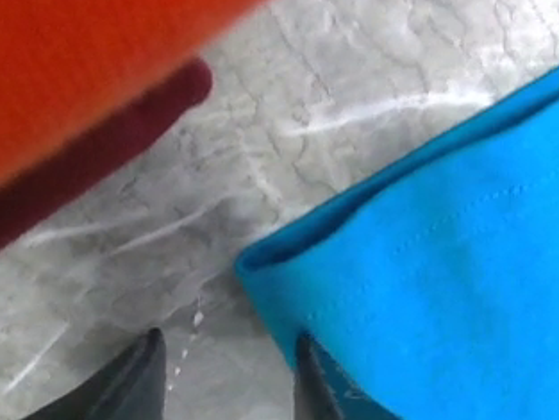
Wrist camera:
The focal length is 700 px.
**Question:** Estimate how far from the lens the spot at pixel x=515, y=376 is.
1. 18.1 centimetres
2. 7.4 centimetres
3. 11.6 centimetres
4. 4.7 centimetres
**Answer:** 1

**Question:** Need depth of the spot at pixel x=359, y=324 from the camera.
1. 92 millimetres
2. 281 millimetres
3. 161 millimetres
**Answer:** 3

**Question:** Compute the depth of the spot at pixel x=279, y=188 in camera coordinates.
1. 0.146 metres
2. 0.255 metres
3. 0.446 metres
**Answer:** 1

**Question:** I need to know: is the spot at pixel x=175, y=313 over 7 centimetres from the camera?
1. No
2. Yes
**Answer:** 2

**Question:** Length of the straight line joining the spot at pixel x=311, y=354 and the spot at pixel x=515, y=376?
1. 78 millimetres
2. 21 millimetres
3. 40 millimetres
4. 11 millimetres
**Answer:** 1

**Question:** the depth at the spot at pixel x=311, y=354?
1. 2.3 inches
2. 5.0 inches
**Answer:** 2

